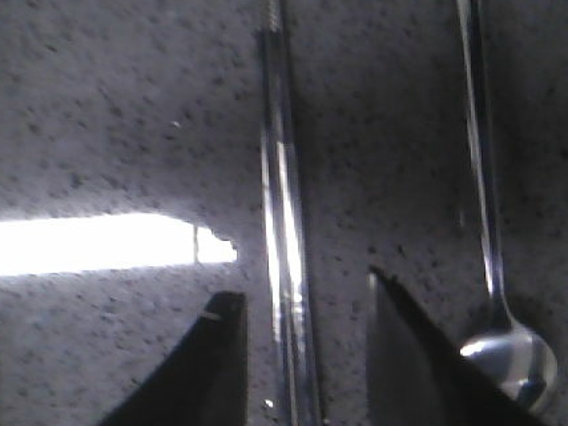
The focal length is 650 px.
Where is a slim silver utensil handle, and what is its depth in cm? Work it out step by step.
Location: (299, 417)
Opposite edges: (264, 192), (298, 190)
Span in the image = sqrt((298 - 264)^2 + (192 - 190)^2) = 34 px
True span: about 1.1 cm
Depth = focal length * true span / span in the image = 650 * 1.1 / 34 = 21.0 cm
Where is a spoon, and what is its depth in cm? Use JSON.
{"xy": [507, 350], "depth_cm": 21.1}
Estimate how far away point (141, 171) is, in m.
0.199
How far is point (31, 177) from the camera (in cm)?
19.7
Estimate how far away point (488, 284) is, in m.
0.209
